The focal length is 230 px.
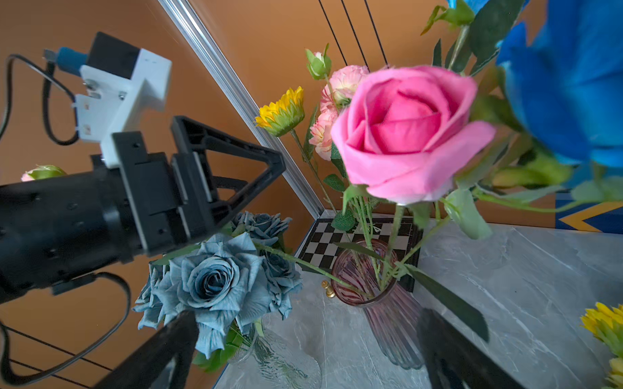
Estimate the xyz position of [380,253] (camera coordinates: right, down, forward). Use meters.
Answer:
(0.102, 0.081, 0.342)

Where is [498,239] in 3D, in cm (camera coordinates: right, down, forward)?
(37.5, 8.4, 46.8)

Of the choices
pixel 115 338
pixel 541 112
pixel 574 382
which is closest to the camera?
pixel 541 112

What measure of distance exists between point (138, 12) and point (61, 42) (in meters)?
0.162

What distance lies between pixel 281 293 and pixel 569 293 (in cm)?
44.4

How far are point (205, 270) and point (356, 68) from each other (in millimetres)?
260

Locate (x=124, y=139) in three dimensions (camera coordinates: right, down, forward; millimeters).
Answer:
(-99, -27, 118)

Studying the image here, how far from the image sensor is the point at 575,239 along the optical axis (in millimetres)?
405

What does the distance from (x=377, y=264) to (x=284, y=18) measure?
452 mm

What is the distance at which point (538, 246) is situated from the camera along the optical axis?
425 millimetres

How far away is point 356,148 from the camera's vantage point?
3.58 inches

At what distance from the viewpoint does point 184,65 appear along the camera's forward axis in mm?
565

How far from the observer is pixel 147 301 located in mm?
280

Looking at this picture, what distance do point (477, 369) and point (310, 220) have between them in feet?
2.676

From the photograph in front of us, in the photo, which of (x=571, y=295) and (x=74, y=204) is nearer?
(x=74, y=204)

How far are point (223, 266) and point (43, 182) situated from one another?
0.444 feet

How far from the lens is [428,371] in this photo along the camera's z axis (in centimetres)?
9.1

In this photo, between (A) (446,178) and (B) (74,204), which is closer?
(A) (446,178)

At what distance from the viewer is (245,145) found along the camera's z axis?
0.155m

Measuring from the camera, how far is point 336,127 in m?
0.098

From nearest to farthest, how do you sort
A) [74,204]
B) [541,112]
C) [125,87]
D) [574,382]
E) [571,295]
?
[541,112] < [74,204] < [125,87] < [574,382] < [571,295]

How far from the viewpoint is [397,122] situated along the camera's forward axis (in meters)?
0.082

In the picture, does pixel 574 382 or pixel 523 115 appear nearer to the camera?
pixel 523 115
